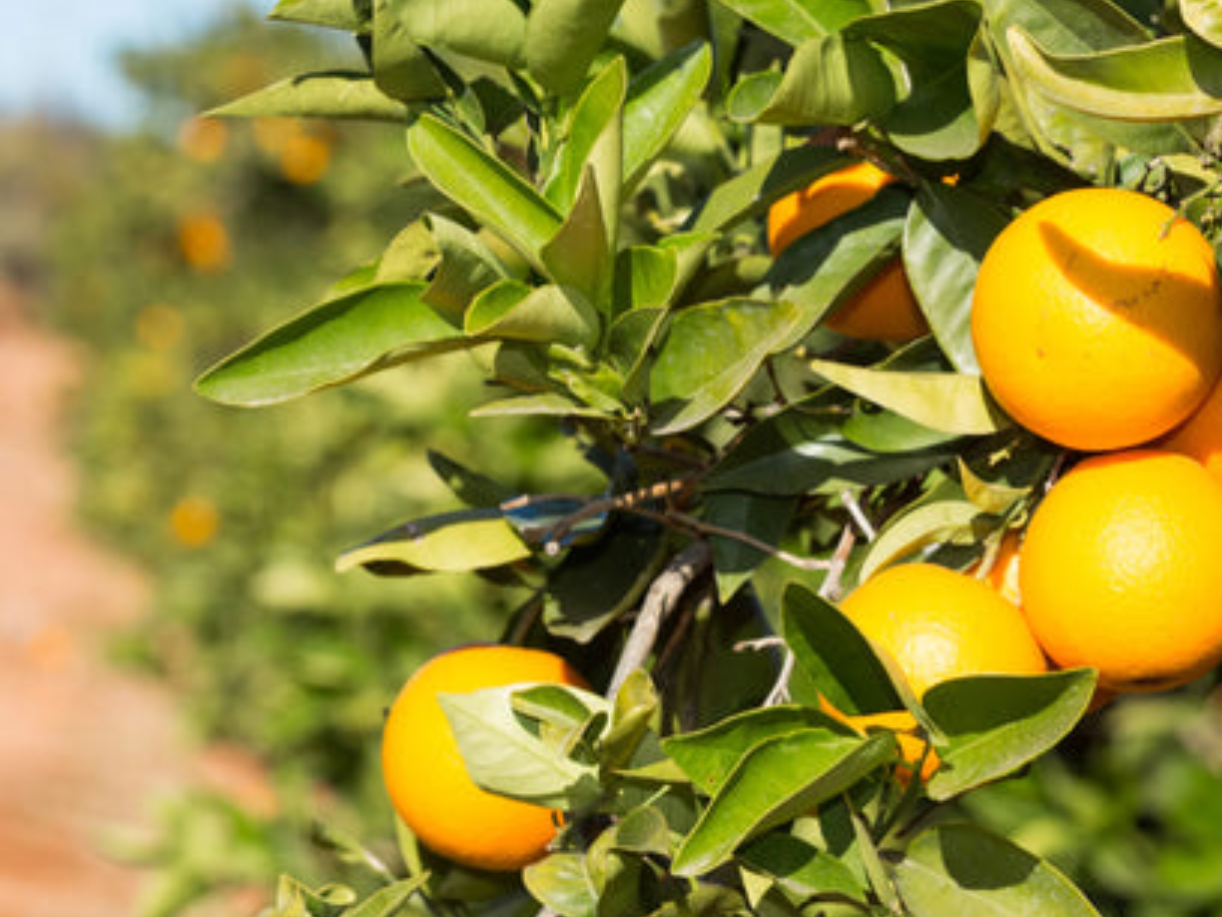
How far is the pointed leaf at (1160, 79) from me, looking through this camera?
Roughly 25.3 inches.

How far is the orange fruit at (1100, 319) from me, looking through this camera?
Roughly 27.3 inches.

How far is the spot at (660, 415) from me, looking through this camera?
Roughly 30.1 inches.

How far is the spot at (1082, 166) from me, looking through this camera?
Roughly 28.9 inches.

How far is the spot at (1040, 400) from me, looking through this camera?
Roughly 27.7 inches.

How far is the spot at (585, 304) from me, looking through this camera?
Roughly 28.7 inches.

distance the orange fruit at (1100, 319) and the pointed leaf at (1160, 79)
~3.3 inches

